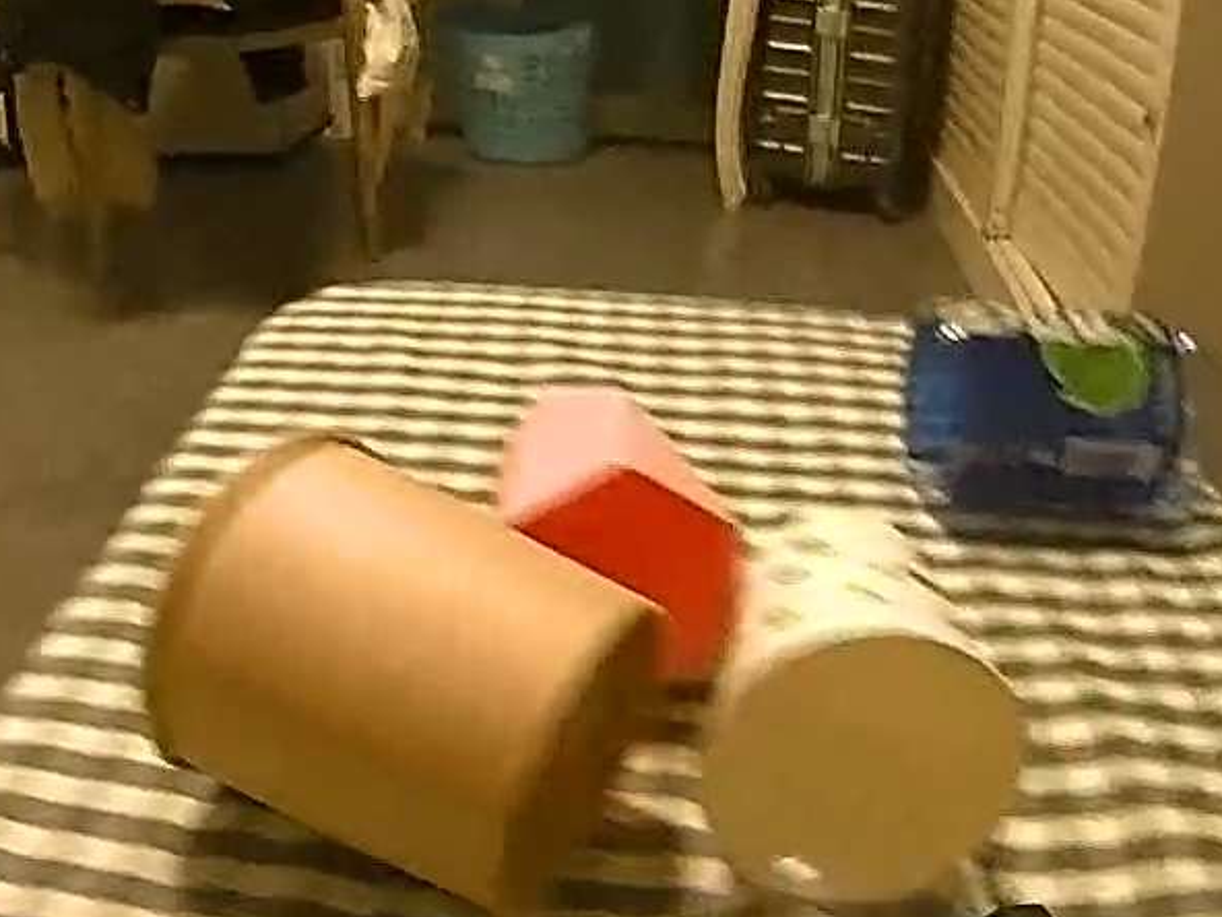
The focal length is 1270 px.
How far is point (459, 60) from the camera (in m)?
2.461
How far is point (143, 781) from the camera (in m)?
0.308
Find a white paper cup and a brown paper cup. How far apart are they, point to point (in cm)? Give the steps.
White paper cup: pixel (865, 736), depth ≈ 24.9 cm
Brown paper cup: pixel (372, 661), depth ≈ 24.6 cm
Difference across the image ≈ 10.2 cm
Depth difference = 24.9 - 24.6 = 0.3 cm
Total distance = √(difference across the image² + depth difference²) = √(10.2² + 0.3²) = 10.2 cm
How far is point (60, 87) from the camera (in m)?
1.894
